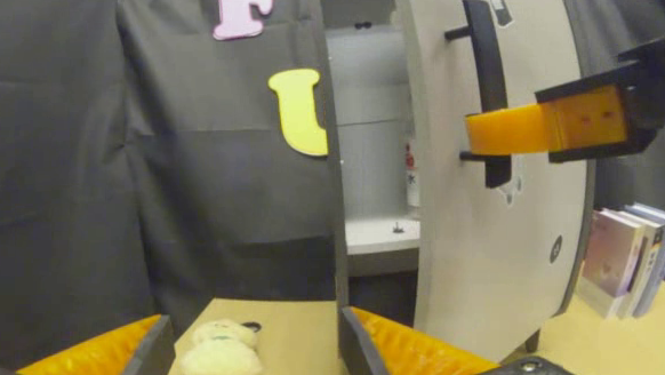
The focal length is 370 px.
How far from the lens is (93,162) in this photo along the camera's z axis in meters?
1.06

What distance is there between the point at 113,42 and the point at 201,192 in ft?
2.52

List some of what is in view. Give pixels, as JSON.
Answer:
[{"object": "bottle", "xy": [410, 173]}]

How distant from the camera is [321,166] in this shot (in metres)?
1.32

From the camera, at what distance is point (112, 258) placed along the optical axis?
3.697 ft

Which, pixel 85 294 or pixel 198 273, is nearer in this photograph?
pixel 85 294

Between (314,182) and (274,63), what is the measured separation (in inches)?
20.43

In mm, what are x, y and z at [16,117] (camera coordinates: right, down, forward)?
(-893, -192, 738)

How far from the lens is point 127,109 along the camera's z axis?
1.24 m

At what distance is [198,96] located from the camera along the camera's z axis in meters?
1.25

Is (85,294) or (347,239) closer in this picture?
(347,239)

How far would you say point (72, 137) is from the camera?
0.96 metres

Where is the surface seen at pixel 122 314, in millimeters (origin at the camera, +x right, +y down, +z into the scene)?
(-749, 593, 1156)

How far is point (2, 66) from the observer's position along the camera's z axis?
659 millimetres

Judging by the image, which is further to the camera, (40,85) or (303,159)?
(303,159)

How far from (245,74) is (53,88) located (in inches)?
27.36

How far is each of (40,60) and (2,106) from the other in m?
0.23

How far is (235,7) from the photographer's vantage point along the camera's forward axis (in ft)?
4.03
